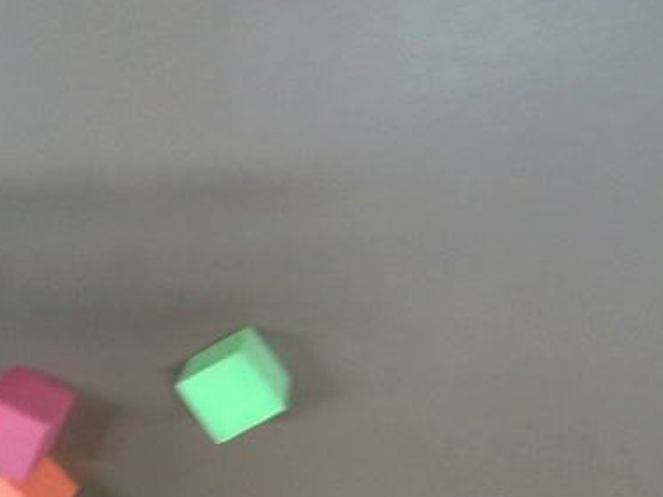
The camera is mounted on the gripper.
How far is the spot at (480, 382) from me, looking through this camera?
Somewhere near 58.0 centimeters.
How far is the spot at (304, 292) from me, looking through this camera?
Somewhere near 56.4 centimeters.
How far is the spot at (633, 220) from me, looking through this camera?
Somewhere near 54.7 centimeters.
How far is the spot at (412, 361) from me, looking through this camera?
Somewhere near 57.7 centimeters.
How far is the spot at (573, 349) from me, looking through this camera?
Somewhere near 57.2 centimeters.
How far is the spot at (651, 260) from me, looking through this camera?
Somewhere near 55.4 centimeters.
